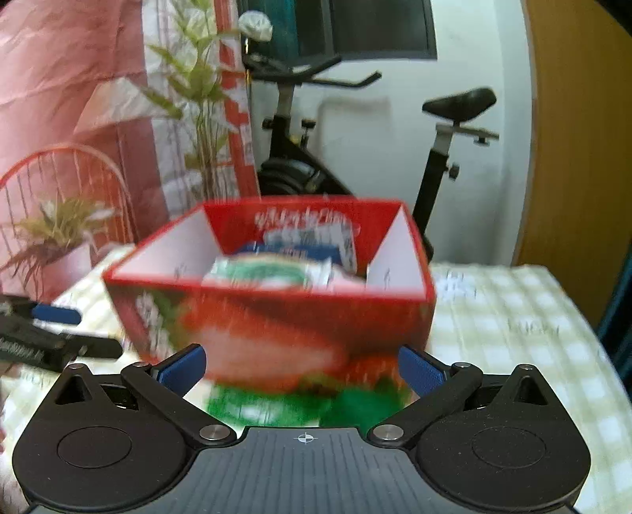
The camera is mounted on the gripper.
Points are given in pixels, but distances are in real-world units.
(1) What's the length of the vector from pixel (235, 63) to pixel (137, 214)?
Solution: ~60.4 centimeters
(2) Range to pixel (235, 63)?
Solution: ~78.8 centimeters
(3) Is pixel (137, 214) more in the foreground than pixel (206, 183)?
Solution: yes
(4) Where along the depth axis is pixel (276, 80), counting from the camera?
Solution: ~73.8 centimeters
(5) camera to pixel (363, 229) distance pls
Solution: ~39.6 centimeters
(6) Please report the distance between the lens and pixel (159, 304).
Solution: ~24.0 centimeters
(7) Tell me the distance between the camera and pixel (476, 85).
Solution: ~79.9 centimeters
